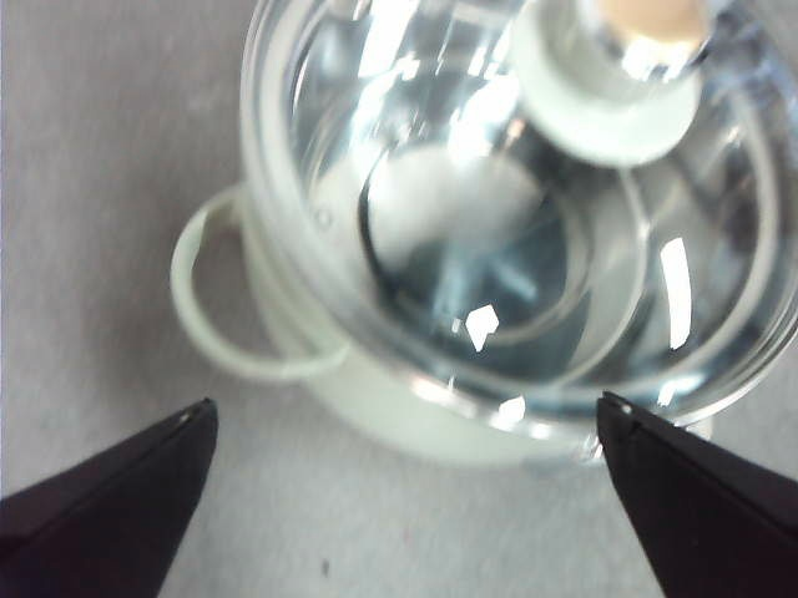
What's the forward offset of the lid from the fingertips along the tool axis? (in m) Round it.
~0.22m.

is the lid on the gripper's right side
Yes.

